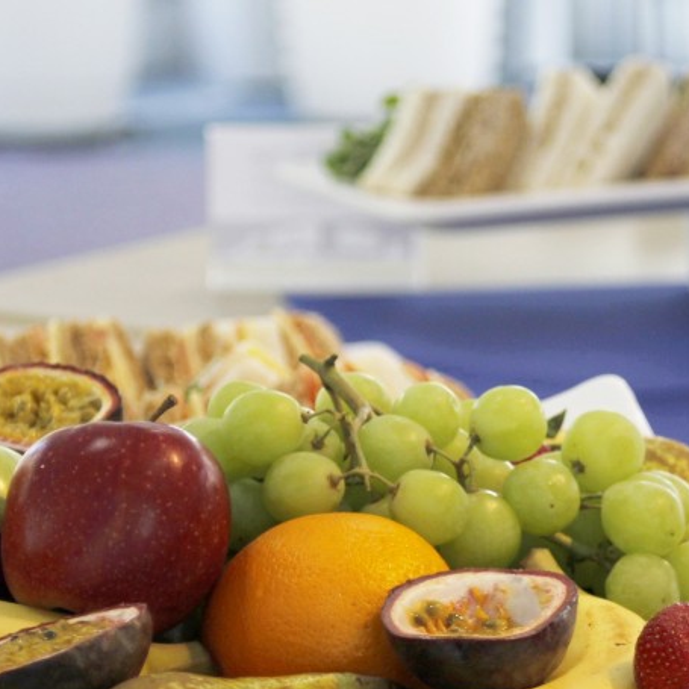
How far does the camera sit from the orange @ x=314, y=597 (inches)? Estimated at 30.2 inches.
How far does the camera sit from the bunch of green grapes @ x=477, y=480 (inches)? Estimated at 34.1 inches.
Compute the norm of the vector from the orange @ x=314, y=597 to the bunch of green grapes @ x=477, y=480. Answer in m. Looks like 0.112 metres.
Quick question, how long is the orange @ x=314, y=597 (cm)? It's 7.4 centimetres long.
